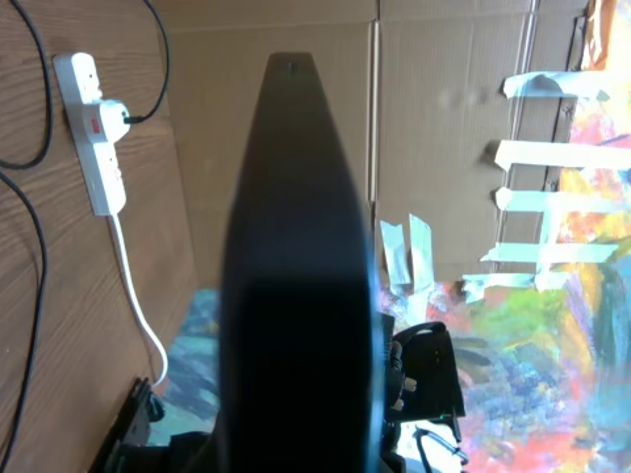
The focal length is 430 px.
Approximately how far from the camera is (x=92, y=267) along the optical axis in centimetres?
56.1

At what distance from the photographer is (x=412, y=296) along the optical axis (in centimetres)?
111.4

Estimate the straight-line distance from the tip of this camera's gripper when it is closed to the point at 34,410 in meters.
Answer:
0.467

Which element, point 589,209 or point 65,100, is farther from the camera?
point 589,209

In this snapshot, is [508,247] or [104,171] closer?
[104,171]

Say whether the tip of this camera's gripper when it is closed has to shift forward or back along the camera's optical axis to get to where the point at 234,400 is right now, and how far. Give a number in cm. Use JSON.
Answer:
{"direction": "back", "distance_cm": 4.8}

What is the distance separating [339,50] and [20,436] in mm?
819

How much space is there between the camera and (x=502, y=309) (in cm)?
114.3

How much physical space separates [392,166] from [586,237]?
52.2 cm

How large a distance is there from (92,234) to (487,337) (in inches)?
40.18

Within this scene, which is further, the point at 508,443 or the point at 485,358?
the point at 508,443

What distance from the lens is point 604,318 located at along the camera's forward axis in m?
1.163

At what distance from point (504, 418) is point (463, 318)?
40.8 centimetres

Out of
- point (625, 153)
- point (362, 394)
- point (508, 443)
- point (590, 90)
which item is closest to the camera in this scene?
point (362, 394)

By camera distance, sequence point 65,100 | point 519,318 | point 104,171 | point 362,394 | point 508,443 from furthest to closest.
point 508,443
point 519,318
point 104,171
point 65,100
point 362,394

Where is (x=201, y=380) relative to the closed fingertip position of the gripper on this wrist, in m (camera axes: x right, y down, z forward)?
(-0.321, 0.378, 1.111)

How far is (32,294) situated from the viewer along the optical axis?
0.436 metres

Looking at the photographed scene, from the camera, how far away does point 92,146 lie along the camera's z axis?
530 millimetres

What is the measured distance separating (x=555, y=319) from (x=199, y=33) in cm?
112.7

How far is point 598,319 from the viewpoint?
1.165 m

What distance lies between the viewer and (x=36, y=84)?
0.455 metres

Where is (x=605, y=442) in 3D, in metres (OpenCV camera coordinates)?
(0.896, 0.637, 1.349)

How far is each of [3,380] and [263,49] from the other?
28.98 inches

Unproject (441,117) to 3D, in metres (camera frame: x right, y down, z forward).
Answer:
(0.270, -0.257, 0.934)

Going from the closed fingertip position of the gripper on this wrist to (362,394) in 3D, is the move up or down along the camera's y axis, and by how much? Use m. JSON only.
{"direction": "up", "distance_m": 0.017}

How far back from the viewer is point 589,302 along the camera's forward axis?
1.143 meters

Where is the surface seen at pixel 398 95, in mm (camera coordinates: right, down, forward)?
(175, -299, 912)
